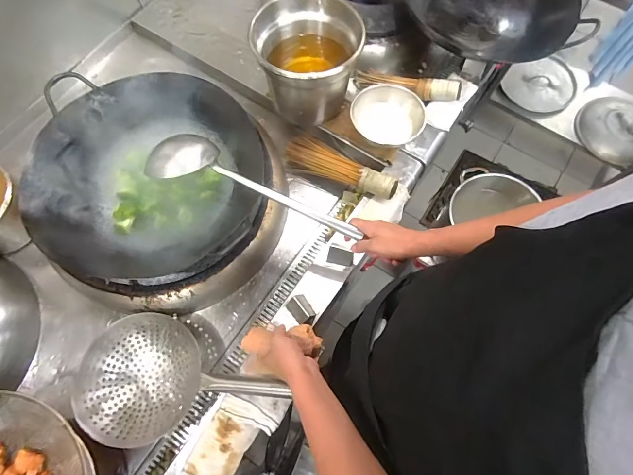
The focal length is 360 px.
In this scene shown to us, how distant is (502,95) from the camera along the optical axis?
1.619 metres

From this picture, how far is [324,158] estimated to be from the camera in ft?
2.760

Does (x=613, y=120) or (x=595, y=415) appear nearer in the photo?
(x=595, y=415)

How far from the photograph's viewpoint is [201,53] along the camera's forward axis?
3.210ft

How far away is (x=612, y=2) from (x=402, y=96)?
790 millimetres

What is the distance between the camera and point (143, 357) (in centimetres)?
73.8

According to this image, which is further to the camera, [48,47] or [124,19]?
[124,19]

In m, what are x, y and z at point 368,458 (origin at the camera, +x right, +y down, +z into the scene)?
(0.063, 0.269, 0.433)

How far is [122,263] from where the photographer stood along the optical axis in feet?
1.987

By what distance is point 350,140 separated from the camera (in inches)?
34.63

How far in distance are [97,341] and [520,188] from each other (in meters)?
1.125

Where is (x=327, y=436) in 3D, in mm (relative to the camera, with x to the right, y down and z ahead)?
(14, 248, 444)

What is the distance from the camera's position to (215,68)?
96.8 cm

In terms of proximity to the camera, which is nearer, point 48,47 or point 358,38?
point 358,38

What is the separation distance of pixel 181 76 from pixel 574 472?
0.833 metres

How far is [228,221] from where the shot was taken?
0.673 meters

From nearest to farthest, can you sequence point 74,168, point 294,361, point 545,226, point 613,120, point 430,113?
point 545,226 < point 294,361 < point 74,168 < point 430,113 < point 613,120

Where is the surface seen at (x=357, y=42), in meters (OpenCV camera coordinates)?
(0.089, -0.427, 0.784)

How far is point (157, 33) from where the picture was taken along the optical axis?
3.329 feet

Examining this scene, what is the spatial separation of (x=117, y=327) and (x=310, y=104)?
624 mm

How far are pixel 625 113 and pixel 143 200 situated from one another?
1.876 meters

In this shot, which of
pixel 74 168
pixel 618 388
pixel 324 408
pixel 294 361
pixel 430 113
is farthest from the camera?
pixel 430 113

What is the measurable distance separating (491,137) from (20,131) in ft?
6.209
